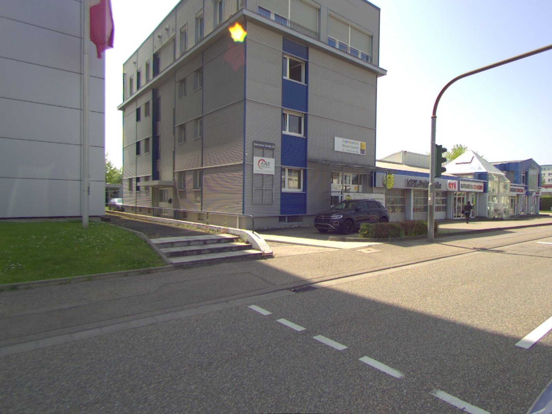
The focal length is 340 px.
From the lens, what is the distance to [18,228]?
29.7 ft

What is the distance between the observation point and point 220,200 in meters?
18.4

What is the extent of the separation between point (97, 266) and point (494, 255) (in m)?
10.2

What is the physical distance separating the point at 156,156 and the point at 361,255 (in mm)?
22391

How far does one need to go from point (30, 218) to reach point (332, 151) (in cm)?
1464

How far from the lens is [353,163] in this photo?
19.4 meters

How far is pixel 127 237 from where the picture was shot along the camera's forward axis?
807 centimetres

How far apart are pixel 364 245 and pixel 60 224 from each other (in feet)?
29.4

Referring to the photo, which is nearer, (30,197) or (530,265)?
(530,265)

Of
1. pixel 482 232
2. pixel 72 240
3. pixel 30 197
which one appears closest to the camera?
pixel 72 240

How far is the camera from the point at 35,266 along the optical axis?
19.9 feet

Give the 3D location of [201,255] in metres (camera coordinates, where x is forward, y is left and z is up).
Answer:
(7.47, 1.59, -1.01)

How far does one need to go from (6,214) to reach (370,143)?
62.3ft

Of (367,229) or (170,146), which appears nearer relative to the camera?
(367,229)

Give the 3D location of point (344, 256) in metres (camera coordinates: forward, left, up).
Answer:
(8.64, -1.76, -1.22)

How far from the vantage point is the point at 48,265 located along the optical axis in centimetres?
617

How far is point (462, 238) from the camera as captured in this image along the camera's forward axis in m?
13.1

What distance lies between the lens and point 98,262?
6556 mm

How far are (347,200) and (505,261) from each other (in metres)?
8.44

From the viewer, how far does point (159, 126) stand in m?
26.6

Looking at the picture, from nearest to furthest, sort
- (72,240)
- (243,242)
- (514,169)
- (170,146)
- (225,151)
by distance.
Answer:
(72,240)
(243,242)
(225,151)
(170,146)
(514,169)

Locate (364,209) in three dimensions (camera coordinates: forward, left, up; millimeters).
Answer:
(15691, -4119, -110)

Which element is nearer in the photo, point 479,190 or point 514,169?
point 479,190
